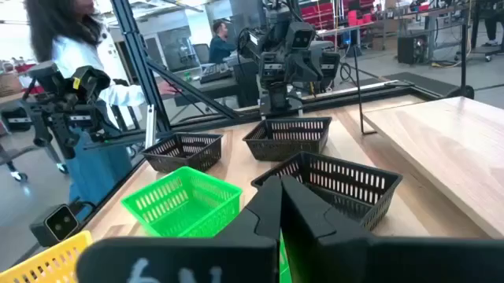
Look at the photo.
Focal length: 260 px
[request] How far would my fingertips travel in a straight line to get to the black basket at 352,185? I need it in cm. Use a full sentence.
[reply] The black basket at 352,185 is located 27.1 centimetres from the end effector's fingertips.
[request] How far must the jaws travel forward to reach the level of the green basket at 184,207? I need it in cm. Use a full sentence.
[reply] The forward offset of the green basket at 184,207 from the gripper's fingertips along the gripper's axis is 27.3 centimetres.
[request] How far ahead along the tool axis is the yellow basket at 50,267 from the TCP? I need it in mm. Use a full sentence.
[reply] Along the gripper's pointing direction, the yellow basket at 50,267 lies ahead of the fingertips by 117 millimetres.
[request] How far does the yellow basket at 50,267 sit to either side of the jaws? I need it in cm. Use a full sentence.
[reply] For the fingers to line up with the yellow basket at 50,267, the hand should shift 23.8 centimetres left.
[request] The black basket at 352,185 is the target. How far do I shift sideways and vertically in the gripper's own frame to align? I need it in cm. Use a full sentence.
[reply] To center the black basket at 352,185 on the tool axis, the gripper moves 12.1 centimetres right and 12.0 centimetres down.
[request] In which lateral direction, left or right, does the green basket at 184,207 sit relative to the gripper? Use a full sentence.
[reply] To reach the green basket at 184,207, the hand has to go left.
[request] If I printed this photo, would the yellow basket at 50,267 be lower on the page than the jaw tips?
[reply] Yes.
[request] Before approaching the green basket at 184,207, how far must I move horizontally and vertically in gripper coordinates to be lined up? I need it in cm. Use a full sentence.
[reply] To center the green basket at 184,207 on the tool axis, the gripper moves 13.2 centimetres left and 20.0 centimetres down.
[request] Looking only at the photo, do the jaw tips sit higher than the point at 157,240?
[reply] Yes.
